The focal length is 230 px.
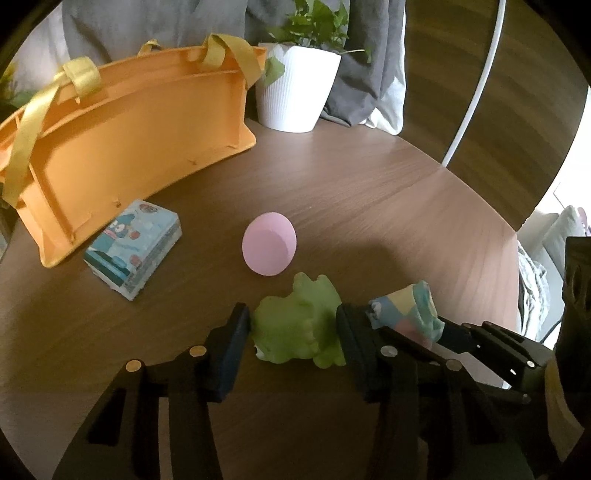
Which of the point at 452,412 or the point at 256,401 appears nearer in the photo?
the point at 452,412

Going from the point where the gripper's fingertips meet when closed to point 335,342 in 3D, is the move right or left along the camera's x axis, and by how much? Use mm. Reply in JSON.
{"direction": "right", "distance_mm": 23}

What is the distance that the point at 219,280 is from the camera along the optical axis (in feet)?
0.50

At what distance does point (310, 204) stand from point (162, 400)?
209mm

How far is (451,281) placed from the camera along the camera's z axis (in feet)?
0.64

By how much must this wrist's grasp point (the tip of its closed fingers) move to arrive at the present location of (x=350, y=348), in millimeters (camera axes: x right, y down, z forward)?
(25, 7, -43)

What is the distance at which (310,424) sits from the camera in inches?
4.06

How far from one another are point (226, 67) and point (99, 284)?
0.22 meters

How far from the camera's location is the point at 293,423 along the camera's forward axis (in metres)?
0.10

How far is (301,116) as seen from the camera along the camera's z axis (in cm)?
32.5

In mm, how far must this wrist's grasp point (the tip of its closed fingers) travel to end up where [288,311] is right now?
17

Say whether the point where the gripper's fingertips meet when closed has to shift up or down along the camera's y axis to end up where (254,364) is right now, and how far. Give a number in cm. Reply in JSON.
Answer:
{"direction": "down", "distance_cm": 3.3}

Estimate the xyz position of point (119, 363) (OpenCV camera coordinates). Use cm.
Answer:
(-11.0, 7.2, 9.9)

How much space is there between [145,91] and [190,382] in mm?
195

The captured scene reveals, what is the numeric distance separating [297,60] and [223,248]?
0.919ft

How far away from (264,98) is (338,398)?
1.287 ft

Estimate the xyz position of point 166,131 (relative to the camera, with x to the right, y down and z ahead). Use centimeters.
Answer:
(-11.7, -11.0, 16.4)

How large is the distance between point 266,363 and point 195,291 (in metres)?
0.07

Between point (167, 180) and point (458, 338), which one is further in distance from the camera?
point (167, 180)

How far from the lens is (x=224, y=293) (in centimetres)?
14.8

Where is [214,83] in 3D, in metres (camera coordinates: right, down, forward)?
(-0.076, -0.162, 0.166)

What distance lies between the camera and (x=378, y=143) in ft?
1.31

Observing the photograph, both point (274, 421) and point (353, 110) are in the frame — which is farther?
point (353, 110)

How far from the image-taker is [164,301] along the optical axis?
0.442ft

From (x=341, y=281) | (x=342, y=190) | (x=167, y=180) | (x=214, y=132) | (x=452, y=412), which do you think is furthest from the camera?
(x=342, y=190)

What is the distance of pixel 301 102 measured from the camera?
0.30 meters

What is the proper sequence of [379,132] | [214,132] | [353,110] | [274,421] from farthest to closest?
[379,132], [353,110], [214,132], [274,421]
